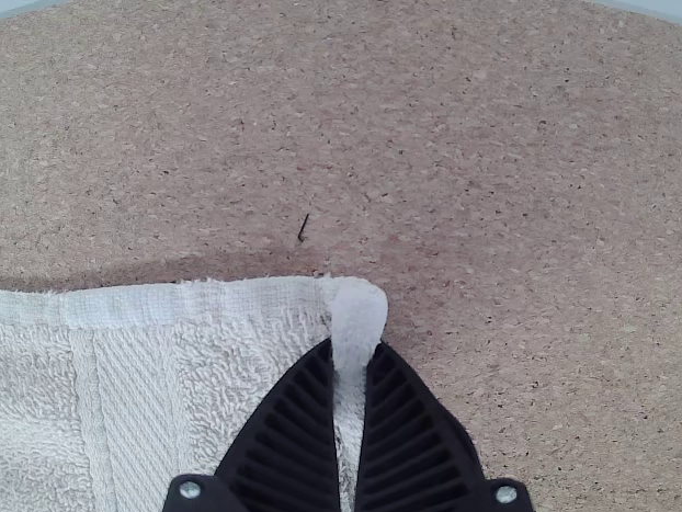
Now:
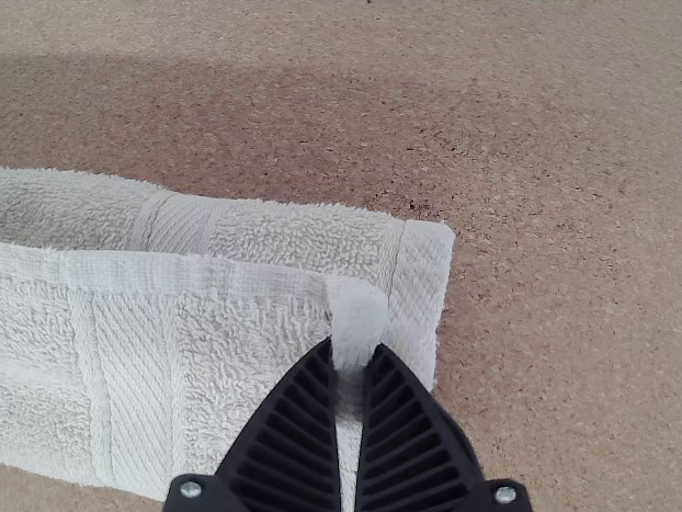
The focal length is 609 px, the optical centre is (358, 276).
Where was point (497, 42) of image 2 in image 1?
[529, 276]
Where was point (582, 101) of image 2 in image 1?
[659, 351]
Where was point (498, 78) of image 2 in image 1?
[531, 350]
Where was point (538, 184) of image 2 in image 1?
[584, 501]
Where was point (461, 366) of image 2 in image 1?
out of view
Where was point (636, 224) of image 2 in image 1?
out of view
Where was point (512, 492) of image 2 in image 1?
on the gripper
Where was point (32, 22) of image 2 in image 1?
out of view
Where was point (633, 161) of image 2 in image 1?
out of view
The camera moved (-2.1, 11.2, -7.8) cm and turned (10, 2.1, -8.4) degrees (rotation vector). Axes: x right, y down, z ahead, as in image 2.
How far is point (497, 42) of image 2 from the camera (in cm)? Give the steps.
Match in image 1: (529, 276)
Lens distortion: too large to triangulate
Estimated depth ~ 20.1 cm
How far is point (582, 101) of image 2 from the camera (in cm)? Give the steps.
Match in image 1: (659, 351)
Lens distortion: too large to triangulate
Estimated depth ~ 19.8 cm
